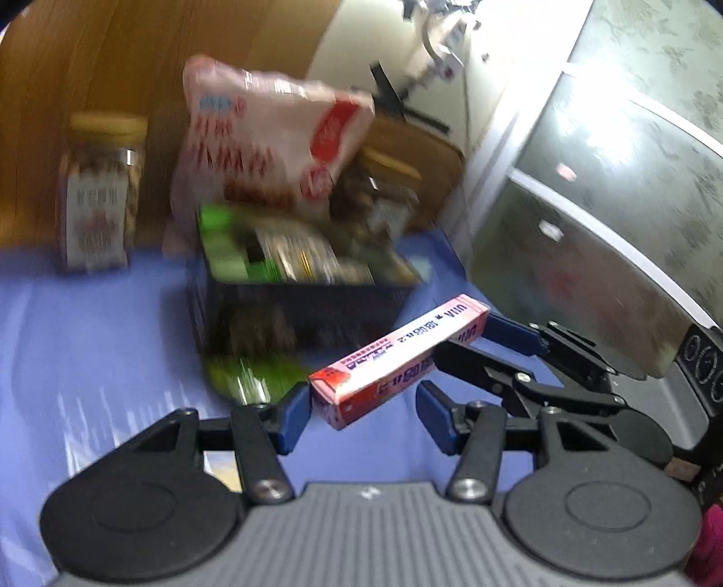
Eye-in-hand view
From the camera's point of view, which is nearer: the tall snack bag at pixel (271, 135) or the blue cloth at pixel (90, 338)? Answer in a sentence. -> The closer one is the blue cloth.
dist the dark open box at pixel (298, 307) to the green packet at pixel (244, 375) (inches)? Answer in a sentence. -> I get 2.7 inches.
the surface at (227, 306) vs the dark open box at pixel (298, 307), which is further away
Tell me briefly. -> Probably the dark open box at pixel (298, 307).
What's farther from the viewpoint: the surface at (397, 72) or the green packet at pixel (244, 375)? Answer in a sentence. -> The surface at (397, 72) is the more distant one.
